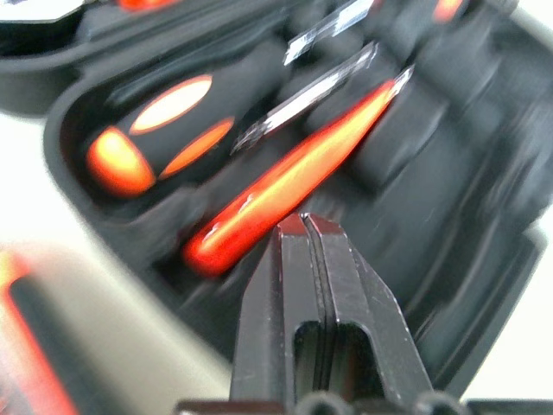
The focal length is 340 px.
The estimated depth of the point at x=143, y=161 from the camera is 4 in.
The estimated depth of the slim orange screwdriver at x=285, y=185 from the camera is 4 in.
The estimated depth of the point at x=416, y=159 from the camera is 5 in.
